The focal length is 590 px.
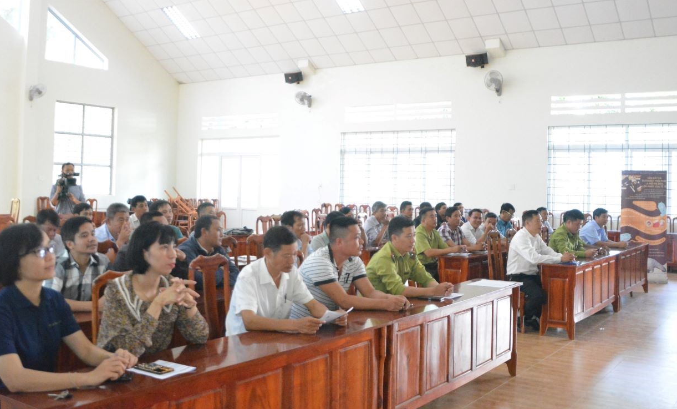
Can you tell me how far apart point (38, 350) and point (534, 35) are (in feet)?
31.6

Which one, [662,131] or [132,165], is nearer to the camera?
[662,131]

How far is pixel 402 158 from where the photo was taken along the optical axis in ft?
37.6

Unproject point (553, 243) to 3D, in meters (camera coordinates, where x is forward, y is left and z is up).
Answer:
(6.04, -2.21, -0.41)

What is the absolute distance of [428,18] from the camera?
393 inches

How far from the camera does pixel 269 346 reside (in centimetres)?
222

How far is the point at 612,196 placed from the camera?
9805mm

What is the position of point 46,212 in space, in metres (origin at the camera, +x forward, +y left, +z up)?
(3.99, 2.00, -0.06)

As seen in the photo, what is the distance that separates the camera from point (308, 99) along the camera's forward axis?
12244 millimetres

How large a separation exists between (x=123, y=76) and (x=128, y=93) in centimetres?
36

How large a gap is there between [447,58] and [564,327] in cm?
680

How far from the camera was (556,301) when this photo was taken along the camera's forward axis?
17.4 ft

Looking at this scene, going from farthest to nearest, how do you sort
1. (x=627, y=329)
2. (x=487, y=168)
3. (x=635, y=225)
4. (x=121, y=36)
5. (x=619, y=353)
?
(x=121, y=36) > (x=487, y=168) > (x=635, y=225) > (x=627, y=329) > (x=619, y=353)

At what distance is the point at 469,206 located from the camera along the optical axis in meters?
10.8

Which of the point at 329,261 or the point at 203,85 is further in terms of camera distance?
the point at 203,85

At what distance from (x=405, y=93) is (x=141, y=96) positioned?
236 inches

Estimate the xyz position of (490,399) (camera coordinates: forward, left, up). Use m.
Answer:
(3.54, -0.92, -1.18)

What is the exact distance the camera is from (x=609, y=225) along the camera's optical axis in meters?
9.68

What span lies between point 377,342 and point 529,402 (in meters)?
1.39

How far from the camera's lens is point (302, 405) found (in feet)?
7.38

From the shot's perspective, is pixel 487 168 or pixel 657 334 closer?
pixel 657 334

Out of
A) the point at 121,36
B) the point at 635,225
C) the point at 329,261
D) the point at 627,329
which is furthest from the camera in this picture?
the point at 121,36

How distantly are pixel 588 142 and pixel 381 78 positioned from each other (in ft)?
13.2
